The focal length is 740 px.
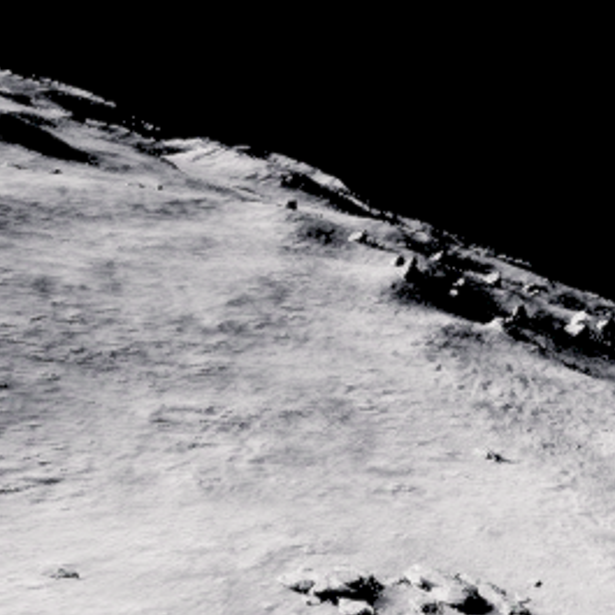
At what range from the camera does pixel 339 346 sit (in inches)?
2582

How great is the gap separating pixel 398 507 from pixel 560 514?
8.89 m

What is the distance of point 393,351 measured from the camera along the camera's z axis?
68.4 meters

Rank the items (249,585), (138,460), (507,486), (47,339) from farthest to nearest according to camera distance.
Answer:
(47,339)
(507,486)
(138,460)
(249,585)

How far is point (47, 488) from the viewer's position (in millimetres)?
25791

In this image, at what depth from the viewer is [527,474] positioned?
4235cm

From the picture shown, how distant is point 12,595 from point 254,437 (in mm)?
22515

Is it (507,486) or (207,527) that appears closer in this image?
(207,527)

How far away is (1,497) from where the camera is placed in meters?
24.0

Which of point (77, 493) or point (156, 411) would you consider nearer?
point (77, 493)

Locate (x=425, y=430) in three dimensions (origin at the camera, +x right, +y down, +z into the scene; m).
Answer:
(7.73, 8.46, 48.59)

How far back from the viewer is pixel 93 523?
2344cm

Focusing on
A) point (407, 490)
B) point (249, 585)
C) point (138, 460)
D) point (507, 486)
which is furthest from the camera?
point (507, 486)

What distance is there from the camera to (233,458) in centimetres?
3473

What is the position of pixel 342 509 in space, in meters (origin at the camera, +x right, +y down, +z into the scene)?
(1.37, 8.30, 29.19)

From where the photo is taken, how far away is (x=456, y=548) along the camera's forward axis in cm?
2612

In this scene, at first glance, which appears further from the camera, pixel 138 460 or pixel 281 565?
pixel 138 460

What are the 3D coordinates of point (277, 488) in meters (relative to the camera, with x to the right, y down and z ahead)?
(-1.31, 7.93, 30.98)

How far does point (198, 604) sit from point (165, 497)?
30.7 ft

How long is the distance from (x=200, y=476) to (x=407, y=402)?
86.4 feet

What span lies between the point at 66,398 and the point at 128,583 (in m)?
19.3

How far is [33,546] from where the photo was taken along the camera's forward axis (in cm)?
2065

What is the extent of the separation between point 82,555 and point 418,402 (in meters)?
37.4
